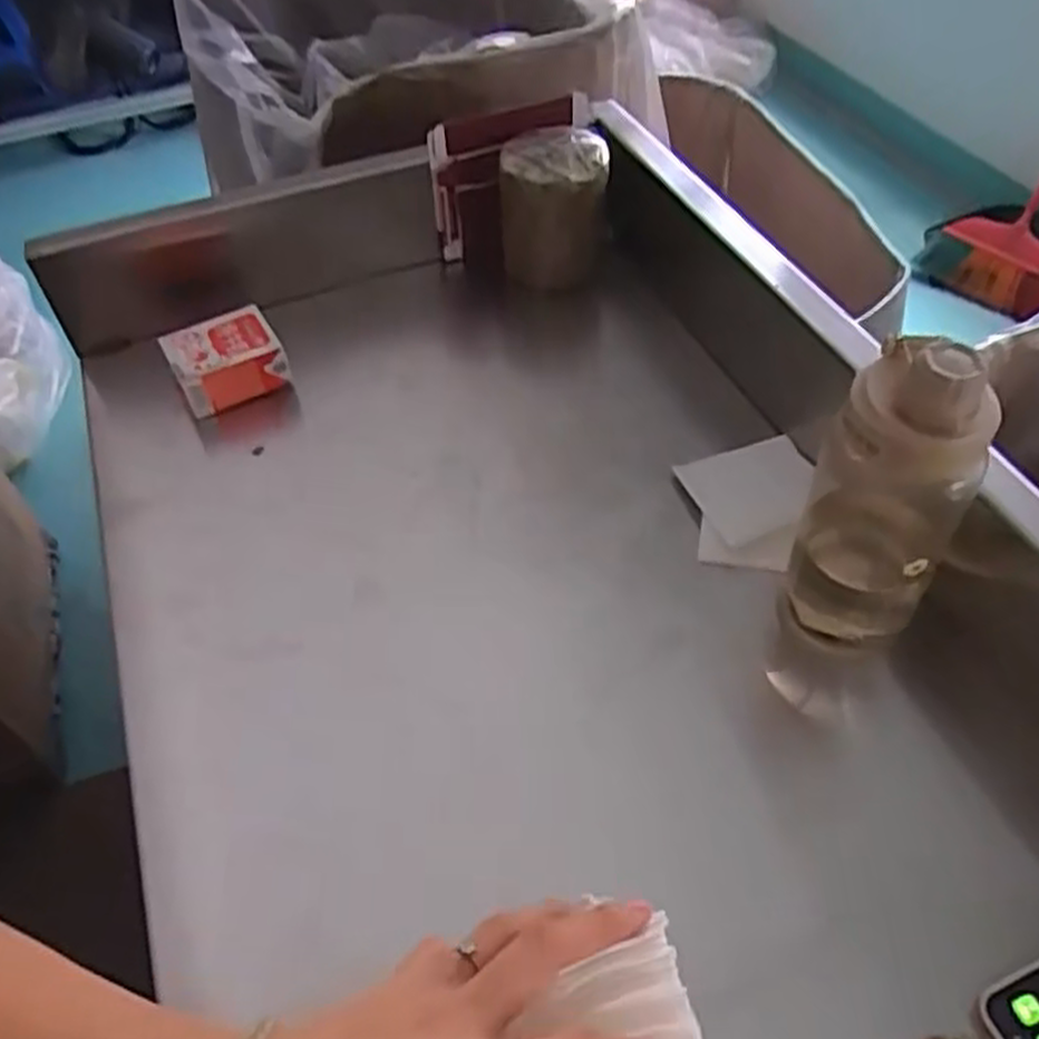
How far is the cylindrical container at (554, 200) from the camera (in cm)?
77.2
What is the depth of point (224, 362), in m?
0.69
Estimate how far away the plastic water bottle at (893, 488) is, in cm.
48.0
